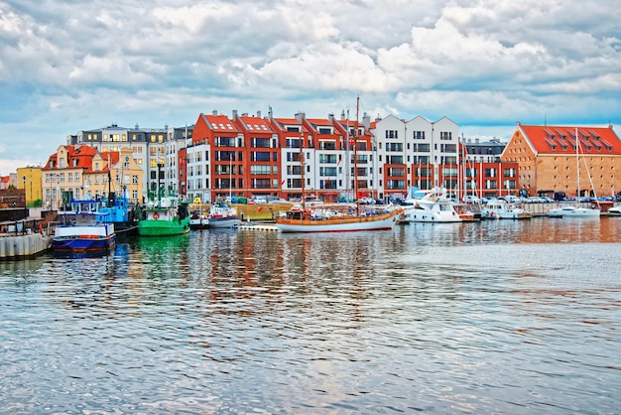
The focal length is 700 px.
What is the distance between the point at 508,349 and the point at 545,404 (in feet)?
17.4

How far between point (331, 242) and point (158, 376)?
5138 centimetres

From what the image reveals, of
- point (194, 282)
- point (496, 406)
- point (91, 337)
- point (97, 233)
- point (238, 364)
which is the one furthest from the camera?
point (97, 233)

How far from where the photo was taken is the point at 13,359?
2277cm

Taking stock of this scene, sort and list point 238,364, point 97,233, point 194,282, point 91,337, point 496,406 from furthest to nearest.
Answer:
1. point 97,233
2. point 194,282
3. point 91,337
4. point 238,364
5. point 496,406

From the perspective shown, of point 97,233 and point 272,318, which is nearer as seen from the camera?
point 272,318

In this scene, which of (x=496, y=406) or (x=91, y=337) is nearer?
(x=496, y=406)

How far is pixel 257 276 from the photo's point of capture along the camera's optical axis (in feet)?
141

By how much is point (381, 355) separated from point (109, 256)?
38381 millimetres

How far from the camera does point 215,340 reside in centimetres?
2522

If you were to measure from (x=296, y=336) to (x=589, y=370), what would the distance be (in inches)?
395

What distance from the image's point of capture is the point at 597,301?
32.4 m

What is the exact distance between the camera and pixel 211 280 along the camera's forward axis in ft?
136

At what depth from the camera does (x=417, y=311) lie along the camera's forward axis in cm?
3033

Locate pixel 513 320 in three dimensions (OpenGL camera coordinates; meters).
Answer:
(8.10, -4.50, -28.11)

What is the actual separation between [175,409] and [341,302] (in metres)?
15.6

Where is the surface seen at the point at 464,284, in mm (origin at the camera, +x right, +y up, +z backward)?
(8438, -4206, -38500)

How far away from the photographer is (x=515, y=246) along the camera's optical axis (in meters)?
64.4

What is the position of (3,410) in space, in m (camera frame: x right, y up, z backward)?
(-7.88, -5.21, -18.06)

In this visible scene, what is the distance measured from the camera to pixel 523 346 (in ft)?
77.9

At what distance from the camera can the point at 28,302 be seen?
33.3 m

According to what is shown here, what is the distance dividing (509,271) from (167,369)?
28558mm

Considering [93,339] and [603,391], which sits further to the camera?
[93,339]
